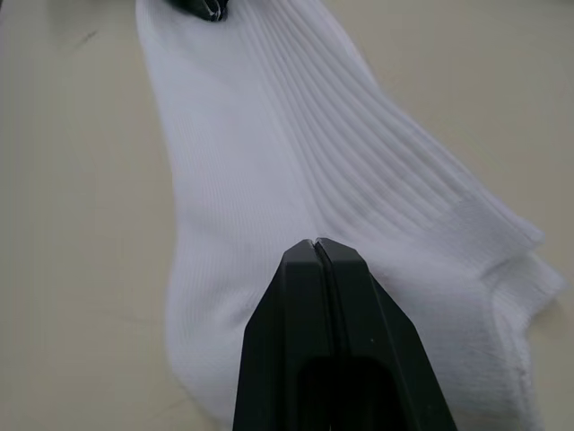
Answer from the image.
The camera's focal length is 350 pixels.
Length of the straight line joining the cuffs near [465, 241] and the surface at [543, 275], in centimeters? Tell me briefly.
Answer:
Taking depth into account, the cuffs near [465, 241] and the surface at [543, 275] are 2.0 centimeters apart.
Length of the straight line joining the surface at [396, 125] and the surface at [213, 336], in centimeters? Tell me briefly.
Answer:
Taking depth into account, the surface at [396, 125] and the surface at [213, 336] are 8.4 centimeters apart.
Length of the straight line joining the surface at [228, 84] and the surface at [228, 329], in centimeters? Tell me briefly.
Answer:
Taking depth into account, the surface at [228, 84] and the surface at [228, 329] are 9.9 centimeters apart.
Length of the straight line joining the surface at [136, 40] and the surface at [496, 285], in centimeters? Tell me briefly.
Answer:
Taking depth into account, the surface at [136, 40] and the surface at [496, 285] are 17.8 centimeters apart.
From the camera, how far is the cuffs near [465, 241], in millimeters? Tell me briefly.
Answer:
From the viewpoint of this photo, the cuffs near [465, 241] is 90 millimeters away.
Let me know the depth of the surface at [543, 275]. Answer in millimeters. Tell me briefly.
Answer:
Relative to the camera, the surface at [543, 275] sits at a depth of 86 millimeters.
